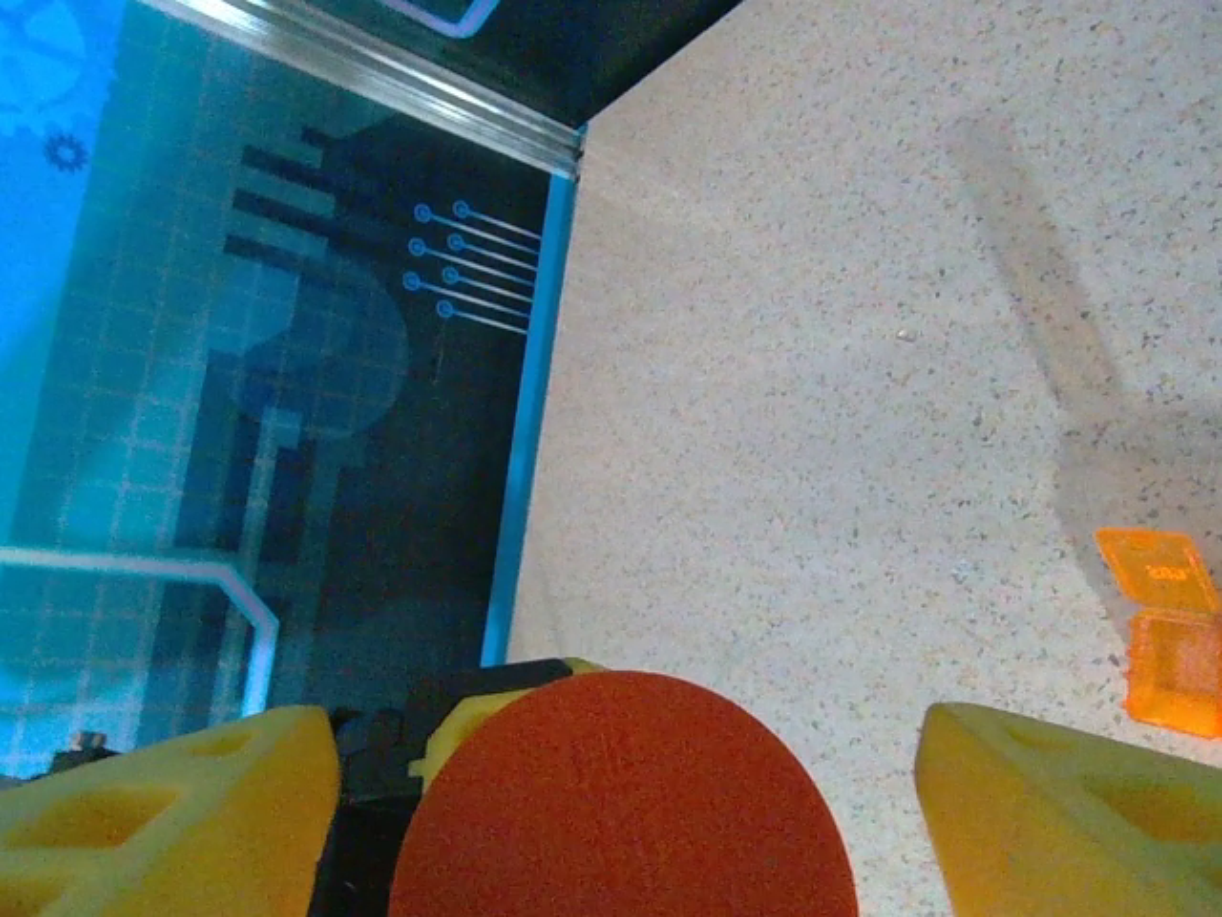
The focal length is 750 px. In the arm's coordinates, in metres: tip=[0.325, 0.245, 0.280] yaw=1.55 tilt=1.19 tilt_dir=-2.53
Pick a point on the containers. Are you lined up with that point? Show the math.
Containers: at (1165, 648)
Going straight down, the gripper lands at: (624, 743)
Offset right in the picture ≈ -0.031 m, ignoring height (the point only appears right of the landing spot because of the viewpoint)
Offset up in the picture ≈ 0.034 m
Picture right, in the arm's axes = (cos(yaw), sin(yaw)) = (cos(1.55), sin(1.55)) = (0.021, 1.000)
Picture up, in the arm's axes = (-sin(yaw), cos(yaw)) = (-1.000, 0.021)
Move = offset right · picture right + offset up · picture up = -0.031 · (0.021, 1.000) + 0.034 · (-1.000, 0.021) = (-0.035, -0.030) m
Target = tip + move = (0.325, 0.245) + (-0.035, -0.030) = (0.290, 0.215) m
Distance to move = √((-0.035)² + (-0.030)²) = 0.046 m
Lined up (within 0.02 m)? 0.046 ≥ 0.02, so no
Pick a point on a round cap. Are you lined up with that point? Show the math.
Round cap: at (621, 803)
Going straight down, the gripper lands at: (624, 743)
Offset right in the picture ≈ 0.006 m
Offset up in the picture ≈ -0.007 m
Picture right, in the arm's axes = (cos(yaw), sin(yaw)) = (cos(1.55), sin(1.55)) = (0.021, 1.000)
Picture up, in the arm's axes = (-sin(yaw), cos(yaw)) = (-1.000, 0.021)
Move = offset right · picture right + offset up · picture up = 0.006 · (0.021, 1.000) + (-0.007) · (-1.000, 0.021) = (0.007, 0.006) m
Target = tip + move = (0.325, 0.245) + (0.007, 0.006) = (0.332, 0.251) m
Distance to move = √(0.007² + 0.006²) = 0.009 m
Lined up (within 0.02 m)? 0.009 < 0.02, so yes
